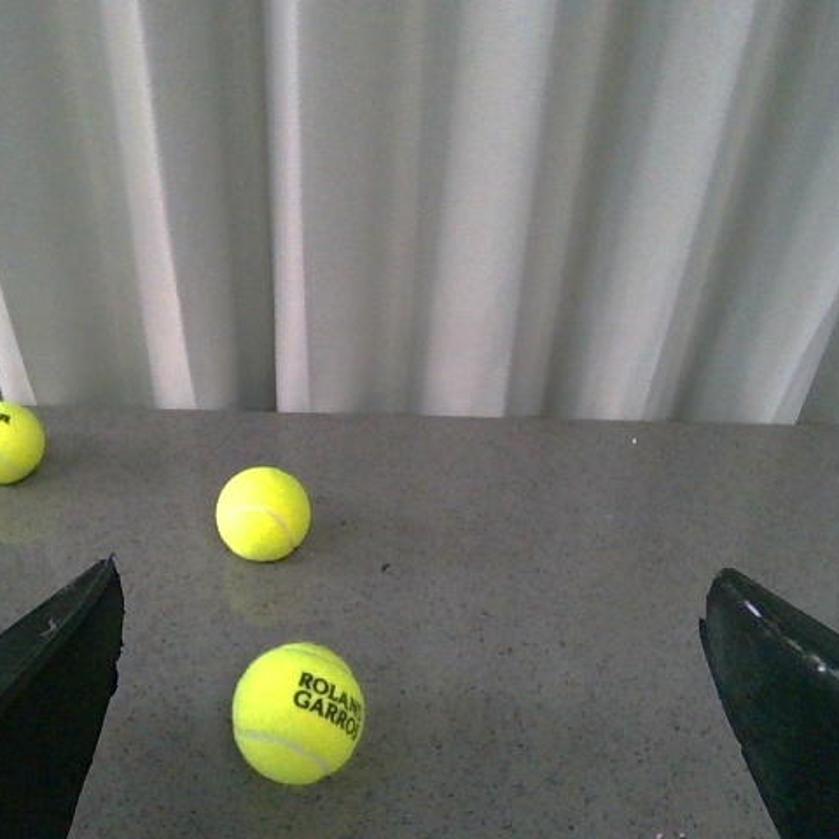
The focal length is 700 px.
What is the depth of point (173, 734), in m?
0.39
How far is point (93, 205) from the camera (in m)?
0.64
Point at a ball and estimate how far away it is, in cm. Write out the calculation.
Location: (299, 700)
Endpoints: (266, 652), (327, 774)
Span in pixels = sqrt((327 - 266)^2 + (774 - 652)^2) = 136 px
True span: about 6.5 cm
Depth = focal length * true span / span in pixels = 700 * 6.5 / 136 = 33.5 cm
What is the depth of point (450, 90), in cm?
58.0
